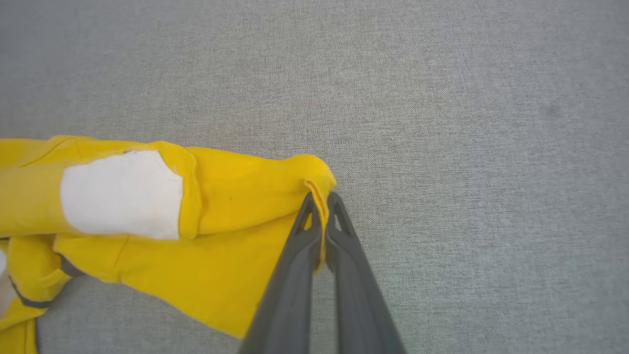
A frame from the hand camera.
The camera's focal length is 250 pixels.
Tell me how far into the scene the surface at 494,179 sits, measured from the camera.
Estimated at 5.5 inches.
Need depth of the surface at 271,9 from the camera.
I'd say 7.5 inches.
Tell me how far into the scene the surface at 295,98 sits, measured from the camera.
Approximately 6.4 inches.
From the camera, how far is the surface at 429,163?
About 5.7 inches.
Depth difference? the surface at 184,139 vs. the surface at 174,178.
It's 1.7 inches farther away.
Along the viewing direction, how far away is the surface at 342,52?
I'd say 6.7 inches.
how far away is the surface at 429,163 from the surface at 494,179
Approximately 1.5 inches.
